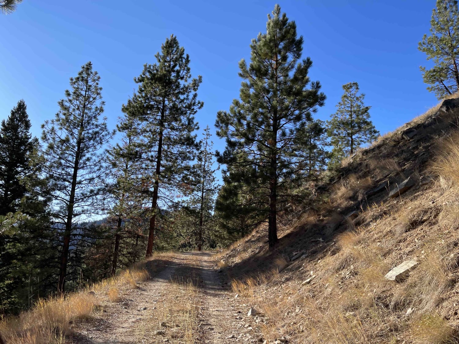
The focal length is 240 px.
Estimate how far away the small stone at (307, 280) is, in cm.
611.3
